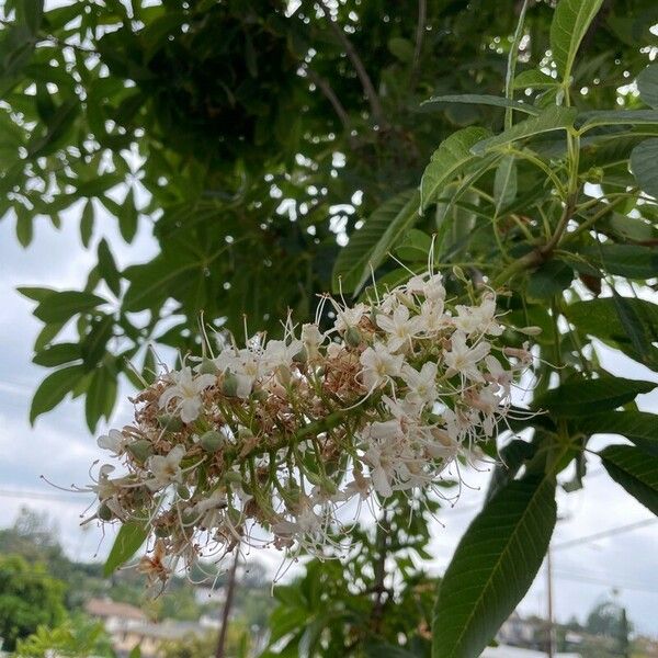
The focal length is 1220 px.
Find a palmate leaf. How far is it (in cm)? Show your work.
Position in the image: (591, 396)
Opposite edges: (532, 406), (657, 384)
Span in pixels = √((657 − 532)² + (406 − 384)²) = 127 px
Physical span ≈ 6.1 cm
Depth = focal length × physical span / span in pixels = 1220 × 6.1 / 127 = 58.6 cm
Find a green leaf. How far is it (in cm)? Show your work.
Position in the image: (494, 566)
Opposite edges: (443, 656), (542, 478)
Span in pixels = √((542 − 443)² + (656 − 478)²) = 204 px
Physical span ≈ 9.6 cm
Depth = focal length × physical span / span in pixels = 1220 × 9.6 / 204 = 57.4 cm
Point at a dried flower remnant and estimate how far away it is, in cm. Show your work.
Position in the image: (308, 424)
Opposite edges: (94, 517), (525, 349)
Span in pixels = √((525 − 94)² + (517 − 349)²) = 463 px
Physical span ≈ 18.8 cm
Depth = focal length × physical span / span in pixels = 1220 × 18.8 / 463 = 49.5 cm
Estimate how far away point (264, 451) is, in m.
0.49
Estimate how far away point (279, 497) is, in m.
0.51
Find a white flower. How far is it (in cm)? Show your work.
Position in the image: (186, 393)
Opposite edges: (181, 419), (194, 376)
Span in pixels = √((194 − 181)² + (419 − 376)²) = 45 px
Physical span ≈ 1.8 cm
Depth = focal length × physical span / span in pixels = 1220 × 1.8 / 45 = 48.8 cm
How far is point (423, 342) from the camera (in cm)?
50.2
